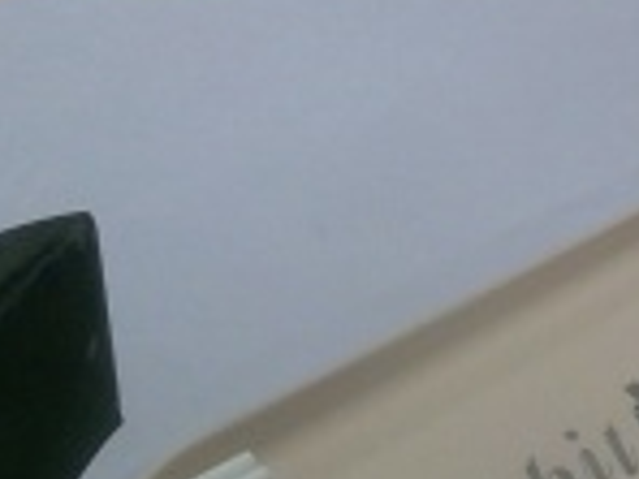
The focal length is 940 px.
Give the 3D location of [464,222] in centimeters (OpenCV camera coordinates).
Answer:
(4.3, -0.5, 27.0)

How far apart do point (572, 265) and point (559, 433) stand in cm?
5.2

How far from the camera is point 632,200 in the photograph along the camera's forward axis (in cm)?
27.8

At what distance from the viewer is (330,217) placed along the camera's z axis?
271 millimetres

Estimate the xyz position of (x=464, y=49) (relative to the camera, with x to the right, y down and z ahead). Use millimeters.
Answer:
(55, -72, 346)

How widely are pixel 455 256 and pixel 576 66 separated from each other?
121 millimetres

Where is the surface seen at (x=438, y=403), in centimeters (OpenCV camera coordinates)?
(2.8, 3.8, 21.6)

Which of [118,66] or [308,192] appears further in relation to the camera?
[118,66]

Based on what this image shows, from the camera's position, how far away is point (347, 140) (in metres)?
0.299

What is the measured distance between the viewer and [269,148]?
296 mm

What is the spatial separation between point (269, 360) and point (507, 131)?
123 millimetres

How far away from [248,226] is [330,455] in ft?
0.271

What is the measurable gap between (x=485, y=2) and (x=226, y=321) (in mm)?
201

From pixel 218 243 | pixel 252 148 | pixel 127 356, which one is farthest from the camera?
pixel 252 148

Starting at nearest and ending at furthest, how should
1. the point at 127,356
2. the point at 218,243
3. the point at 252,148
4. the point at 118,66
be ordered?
the point at 127,356 < the point at 218,243 < the point at 252,148 < the point at 118,66

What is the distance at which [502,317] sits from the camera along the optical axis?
0.233 metres

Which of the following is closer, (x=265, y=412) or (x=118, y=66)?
(x=265, y=412)

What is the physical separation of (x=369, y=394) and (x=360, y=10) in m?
0.197

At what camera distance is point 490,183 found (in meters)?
0.284

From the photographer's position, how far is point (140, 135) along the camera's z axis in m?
0.300

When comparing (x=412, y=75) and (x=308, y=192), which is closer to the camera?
(x=308, y=192)

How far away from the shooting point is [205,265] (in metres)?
0.256

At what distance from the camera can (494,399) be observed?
217 mm
